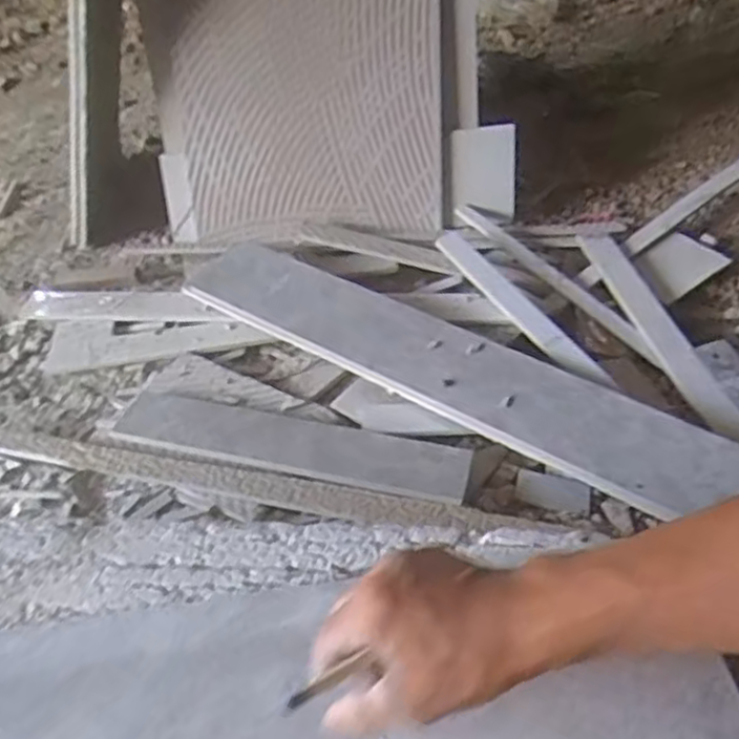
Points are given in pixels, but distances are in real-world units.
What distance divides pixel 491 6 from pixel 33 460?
141.4 centimetres

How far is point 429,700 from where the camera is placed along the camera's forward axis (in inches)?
14.17

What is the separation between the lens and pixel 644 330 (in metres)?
0.811

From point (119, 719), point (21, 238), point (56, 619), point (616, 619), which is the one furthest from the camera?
point (21, 238)

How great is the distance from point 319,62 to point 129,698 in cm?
70.5

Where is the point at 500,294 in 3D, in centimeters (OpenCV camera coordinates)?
(14.2, -8.2, 80.6)

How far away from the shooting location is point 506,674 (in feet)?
1.165

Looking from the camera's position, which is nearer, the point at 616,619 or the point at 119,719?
the point at 616,619

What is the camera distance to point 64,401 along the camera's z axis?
78.3cm

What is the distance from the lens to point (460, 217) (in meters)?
0.941

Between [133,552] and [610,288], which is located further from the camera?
[610,288]

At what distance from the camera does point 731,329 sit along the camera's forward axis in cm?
85.1

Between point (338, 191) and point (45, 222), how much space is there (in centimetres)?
42.2

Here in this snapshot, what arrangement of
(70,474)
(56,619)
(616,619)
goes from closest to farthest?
(616,619), (56,619), (70,474)

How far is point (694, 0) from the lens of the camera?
65.66 inches

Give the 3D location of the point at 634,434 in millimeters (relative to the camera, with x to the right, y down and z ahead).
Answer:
(237, 58, 662)

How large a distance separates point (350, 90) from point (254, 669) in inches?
26.24

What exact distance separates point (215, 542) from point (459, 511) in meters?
0.212

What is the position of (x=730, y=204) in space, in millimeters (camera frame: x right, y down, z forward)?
(503, -231, 1033)

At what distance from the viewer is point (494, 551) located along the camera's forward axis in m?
0.517

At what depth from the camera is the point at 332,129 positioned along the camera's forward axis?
2.928ft

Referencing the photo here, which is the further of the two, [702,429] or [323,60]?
[323,60]

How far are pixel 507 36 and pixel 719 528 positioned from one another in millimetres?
1428
